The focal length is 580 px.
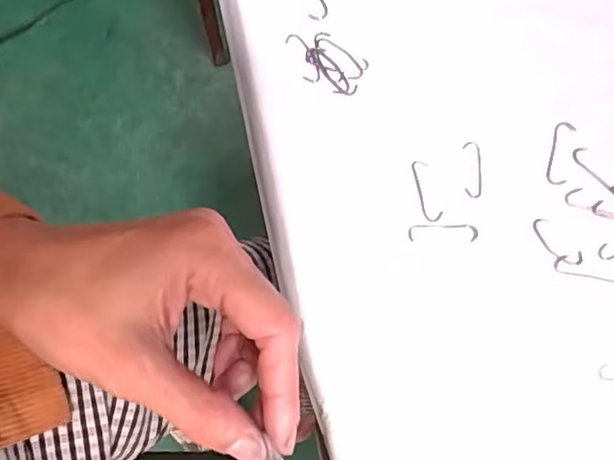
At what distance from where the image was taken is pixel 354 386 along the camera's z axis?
32.4 cm

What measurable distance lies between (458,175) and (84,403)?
28.4 cm

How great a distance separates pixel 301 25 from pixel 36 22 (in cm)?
126.9

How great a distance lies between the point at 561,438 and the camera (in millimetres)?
309

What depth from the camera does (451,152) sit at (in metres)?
0.368

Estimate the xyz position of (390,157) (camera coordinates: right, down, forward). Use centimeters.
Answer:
(5.2, -4.6, 36.7)

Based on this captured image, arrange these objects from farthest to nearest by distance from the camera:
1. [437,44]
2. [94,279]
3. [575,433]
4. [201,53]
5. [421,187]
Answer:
1. [201,53]
2. [437,44]
3. [421,187]
4. [575,433]
5. [94,279]

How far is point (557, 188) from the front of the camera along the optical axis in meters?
0.361

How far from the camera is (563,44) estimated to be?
1.312 feet

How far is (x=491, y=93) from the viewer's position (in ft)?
1.265

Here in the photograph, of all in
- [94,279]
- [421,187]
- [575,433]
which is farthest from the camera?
[421,187]

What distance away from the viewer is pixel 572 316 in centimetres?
33.1

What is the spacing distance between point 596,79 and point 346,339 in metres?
0.242

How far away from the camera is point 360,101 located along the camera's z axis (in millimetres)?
383

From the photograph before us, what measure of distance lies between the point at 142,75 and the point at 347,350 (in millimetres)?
1173

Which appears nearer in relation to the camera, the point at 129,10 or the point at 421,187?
the point at 421,187

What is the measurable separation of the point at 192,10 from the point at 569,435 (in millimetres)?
1285

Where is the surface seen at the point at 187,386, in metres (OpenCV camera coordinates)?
(-0.041, 0.053, 0.199)

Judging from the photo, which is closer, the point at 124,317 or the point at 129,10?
the point at 124,317

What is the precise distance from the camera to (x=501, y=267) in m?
0.341

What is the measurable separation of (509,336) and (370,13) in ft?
0.773

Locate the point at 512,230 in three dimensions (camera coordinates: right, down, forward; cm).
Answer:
(12.3, 0.0, 34.9)
